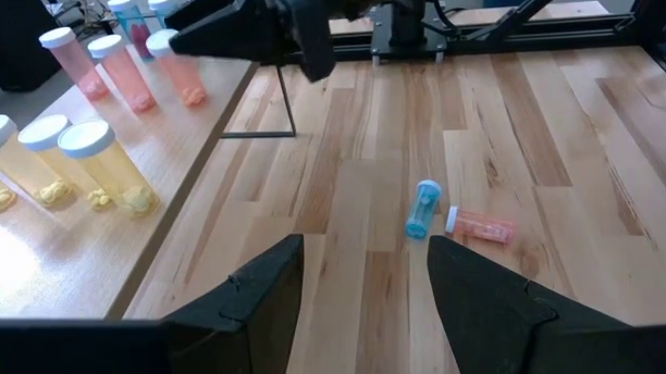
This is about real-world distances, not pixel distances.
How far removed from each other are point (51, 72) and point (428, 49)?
328.0 centimetres

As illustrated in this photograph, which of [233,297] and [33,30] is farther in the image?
[33,30]

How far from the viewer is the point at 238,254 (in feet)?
1.24

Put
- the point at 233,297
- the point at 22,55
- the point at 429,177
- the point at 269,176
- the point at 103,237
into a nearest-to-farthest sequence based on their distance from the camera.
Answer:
the point at 233,297
the point at 103,237
the point at 429,177
the point at 269,176
the point at 22,55

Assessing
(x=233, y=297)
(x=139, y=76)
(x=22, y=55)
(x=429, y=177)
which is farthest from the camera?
(x=22, y=55)

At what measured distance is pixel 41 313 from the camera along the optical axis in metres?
0.19

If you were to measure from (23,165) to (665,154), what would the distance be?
1.958 feet

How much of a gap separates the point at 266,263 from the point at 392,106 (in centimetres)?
47.4

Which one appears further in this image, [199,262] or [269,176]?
[269,176]

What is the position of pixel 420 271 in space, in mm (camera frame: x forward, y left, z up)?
(334, -84, -81)

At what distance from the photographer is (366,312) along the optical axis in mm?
314

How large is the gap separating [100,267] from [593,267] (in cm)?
38.8

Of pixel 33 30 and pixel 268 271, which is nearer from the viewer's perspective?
pixel 268 271

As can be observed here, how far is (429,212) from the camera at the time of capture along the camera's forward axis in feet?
1.21

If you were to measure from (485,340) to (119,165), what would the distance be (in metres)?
0.21

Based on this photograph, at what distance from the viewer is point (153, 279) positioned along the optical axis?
0.37m

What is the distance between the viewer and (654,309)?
280 mm

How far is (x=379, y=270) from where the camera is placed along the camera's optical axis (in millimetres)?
342

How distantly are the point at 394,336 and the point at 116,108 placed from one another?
1.072 ft

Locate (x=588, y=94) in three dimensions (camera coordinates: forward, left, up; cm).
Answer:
(47.9, -35.5, 12.9)

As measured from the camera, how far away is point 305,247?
0.37 meters

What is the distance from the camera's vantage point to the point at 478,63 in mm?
571

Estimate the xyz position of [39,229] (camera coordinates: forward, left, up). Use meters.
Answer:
(0.236, 0.195, -0.029)
